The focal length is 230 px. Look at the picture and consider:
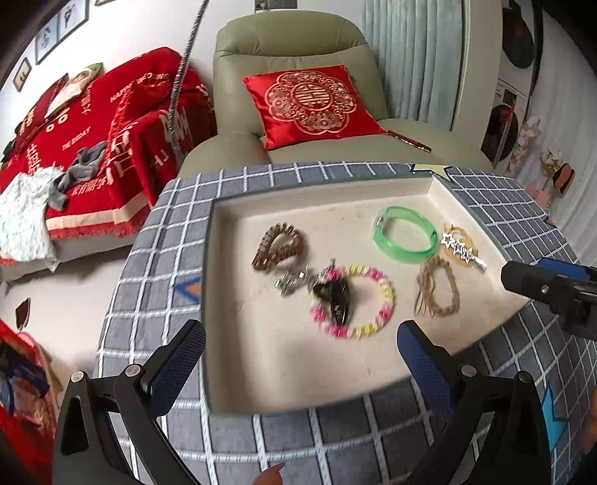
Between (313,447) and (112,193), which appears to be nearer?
(313,447)

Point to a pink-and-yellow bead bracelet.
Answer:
(384, 294)

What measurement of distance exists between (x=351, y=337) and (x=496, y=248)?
7.49 inches

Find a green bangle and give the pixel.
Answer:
[404, 234]

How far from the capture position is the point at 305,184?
250 millimetres

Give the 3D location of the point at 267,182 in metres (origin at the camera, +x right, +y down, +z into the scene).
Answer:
(-0.049, -0.105, 0.321)

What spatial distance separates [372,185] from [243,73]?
83.7cm

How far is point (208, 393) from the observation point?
0.113m

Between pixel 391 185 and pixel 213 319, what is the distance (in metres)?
0.252

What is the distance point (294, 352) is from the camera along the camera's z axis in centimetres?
15.9

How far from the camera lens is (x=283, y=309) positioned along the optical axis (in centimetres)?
18.3

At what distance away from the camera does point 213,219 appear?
22.5 centimetres

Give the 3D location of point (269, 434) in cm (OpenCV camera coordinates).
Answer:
(-2.2, 12.2, 12.1)

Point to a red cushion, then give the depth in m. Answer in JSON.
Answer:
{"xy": [313, 100], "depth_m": 0.643}

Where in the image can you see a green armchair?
(298, 56)

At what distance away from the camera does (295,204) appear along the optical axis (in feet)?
0.859

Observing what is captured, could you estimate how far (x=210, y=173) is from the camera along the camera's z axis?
1.115 ft

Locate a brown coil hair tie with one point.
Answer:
(278, 246)

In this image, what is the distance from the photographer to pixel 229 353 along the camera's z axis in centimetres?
15.8

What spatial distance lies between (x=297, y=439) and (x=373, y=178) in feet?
0.901

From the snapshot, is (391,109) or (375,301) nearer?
(375,301)

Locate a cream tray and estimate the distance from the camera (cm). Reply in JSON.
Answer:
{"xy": [261, 366], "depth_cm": 15.3}

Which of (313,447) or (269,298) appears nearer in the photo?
(313,447)
